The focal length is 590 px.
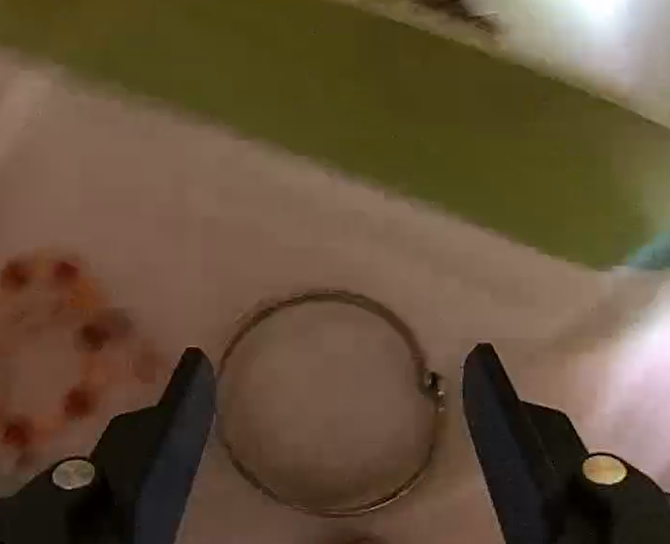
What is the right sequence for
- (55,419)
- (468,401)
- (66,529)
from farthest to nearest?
(55,419) > (468,401) > (66,529)

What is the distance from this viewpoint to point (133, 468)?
0.264ft

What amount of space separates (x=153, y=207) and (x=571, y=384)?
129mm

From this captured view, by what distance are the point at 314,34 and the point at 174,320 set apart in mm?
83

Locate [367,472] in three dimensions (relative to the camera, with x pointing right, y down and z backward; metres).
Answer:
(0.008, 0.052, -0.145)

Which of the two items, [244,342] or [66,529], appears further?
[244,342]

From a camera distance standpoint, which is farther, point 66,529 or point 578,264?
point 578,264

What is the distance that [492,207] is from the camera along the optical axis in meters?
0.15

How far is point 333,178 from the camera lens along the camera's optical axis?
6.65 inches

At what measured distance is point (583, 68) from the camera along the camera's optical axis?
0.619ft

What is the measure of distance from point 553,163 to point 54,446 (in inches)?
5.69

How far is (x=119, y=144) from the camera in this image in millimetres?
167

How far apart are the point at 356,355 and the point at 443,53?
8.1 centimetres

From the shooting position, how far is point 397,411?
15.0 centimetres

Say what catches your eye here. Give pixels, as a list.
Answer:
- thin silver bangle (325,296)

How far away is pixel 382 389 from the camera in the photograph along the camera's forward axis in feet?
0.50

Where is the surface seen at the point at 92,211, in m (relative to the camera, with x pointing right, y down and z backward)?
(-0.071, -0.017, -0.160)

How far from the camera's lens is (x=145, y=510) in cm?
7.5
